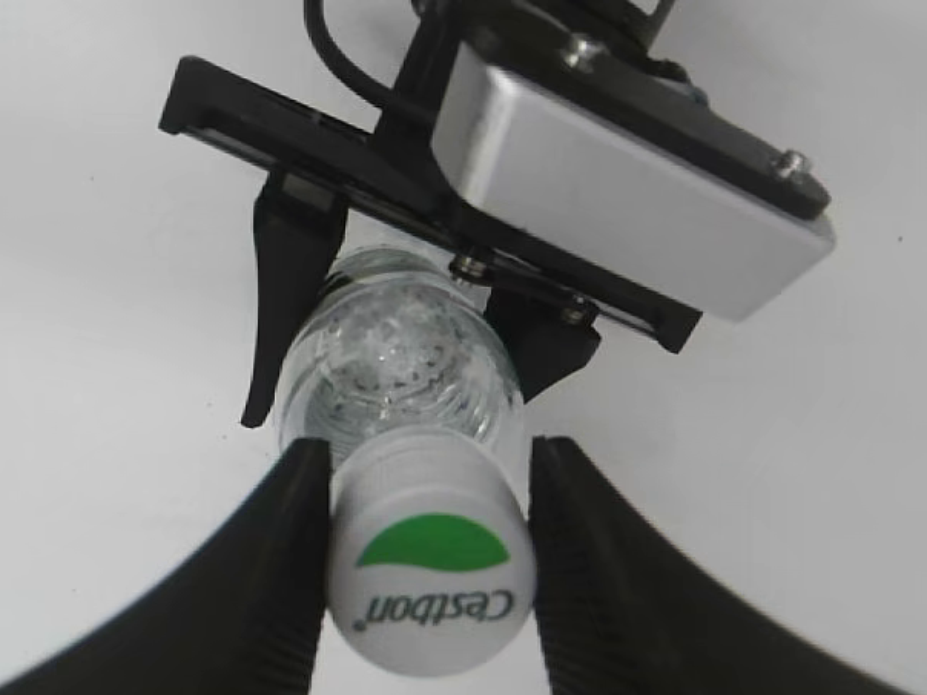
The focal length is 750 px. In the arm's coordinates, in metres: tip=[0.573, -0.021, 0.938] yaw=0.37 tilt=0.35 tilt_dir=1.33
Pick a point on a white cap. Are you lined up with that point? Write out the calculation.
White cap: pixel (432, 576)
Spot straight below the gripper: (434, 497)
Error right in the picture ≈ -0.005 m
Error up in the picture ≈ -0.004 m
Picture right, in the arm's axes = (cos(yaw), sin(yaw)) = (cos(0.37), sin(0.37)) = (0.932, 0.362)
Picture up, in the arm's axes = (-sin(yaw), cos(yaw)) = (-0.362, 0.932)
Move = error right * picture right + error up * picture up = -0.005 * (0.932, 0.362) + (-0.004) * (-0.362, 0.932) = (-0.003, -0.006) m
Target = tip + move = (0.573, -0.021) + (-0.003, -0.006) = (0.570, -0.027) m
Length of the move = sqrt((-0.003)^2 + (-0.006)^2) = 0.007 m
Lined up (within 0.02 m)? 0.007 < 0.02, so yes
